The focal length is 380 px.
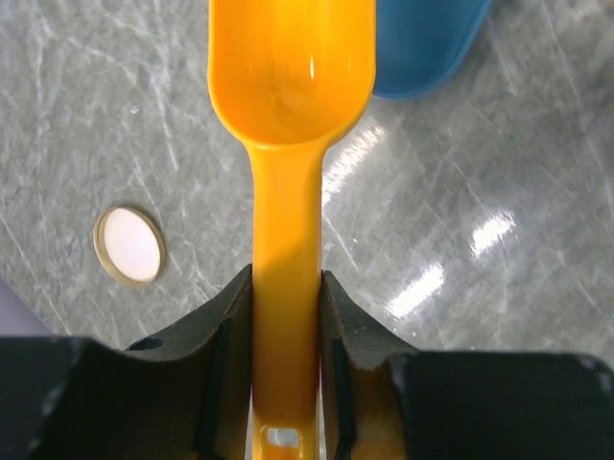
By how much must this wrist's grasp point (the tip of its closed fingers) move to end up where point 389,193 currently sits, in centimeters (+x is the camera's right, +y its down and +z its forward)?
(6.8, -4.7, 12.9)

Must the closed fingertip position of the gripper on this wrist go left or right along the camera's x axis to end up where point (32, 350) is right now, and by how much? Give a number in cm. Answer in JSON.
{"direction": "left", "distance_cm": 1.9}

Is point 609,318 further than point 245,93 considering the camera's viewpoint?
Yes

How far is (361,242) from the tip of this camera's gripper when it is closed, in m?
0.157

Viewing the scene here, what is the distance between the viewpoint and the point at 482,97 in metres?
0.240

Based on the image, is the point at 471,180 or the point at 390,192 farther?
the point at 390,192

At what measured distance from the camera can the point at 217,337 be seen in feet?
0.265

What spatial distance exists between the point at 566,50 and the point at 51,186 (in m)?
0.475

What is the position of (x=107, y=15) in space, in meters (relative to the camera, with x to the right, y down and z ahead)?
(-0.172, -0.188, 0.322)

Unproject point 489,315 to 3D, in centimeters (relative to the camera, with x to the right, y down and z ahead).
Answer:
(13.7, 6.2, 27.7)

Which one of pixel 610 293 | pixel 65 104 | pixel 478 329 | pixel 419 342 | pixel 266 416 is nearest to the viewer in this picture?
pixel 266 416

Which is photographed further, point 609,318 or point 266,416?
point 609,318

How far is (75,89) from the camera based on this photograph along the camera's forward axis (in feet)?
1.175

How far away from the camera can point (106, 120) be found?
35.5 centimetres

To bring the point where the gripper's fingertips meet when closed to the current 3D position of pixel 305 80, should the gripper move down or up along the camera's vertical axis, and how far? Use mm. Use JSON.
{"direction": "up", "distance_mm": 71}

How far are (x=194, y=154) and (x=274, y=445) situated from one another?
0.874 ft

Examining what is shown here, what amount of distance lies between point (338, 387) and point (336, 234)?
239mm

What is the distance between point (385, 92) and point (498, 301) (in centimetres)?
17.0

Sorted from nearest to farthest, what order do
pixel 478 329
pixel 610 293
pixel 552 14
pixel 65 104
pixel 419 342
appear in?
pixel 552 14 < pixel 610 293 < pixel 478 329 < pixel 419 342 < pixel 65 104

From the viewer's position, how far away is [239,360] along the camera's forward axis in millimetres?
93

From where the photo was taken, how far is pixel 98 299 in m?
0.431

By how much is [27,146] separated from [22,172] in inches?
1.37

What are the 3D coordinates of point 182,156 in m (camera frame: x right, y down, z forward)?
(-0.110, -0.068, 0.335)

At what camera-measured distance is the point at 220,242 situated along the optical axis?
0.346 m

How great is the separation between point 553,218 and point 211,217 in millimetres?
267

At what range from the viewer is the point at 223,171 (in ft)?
1.064

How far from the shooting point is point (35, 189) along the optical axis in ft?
1.368
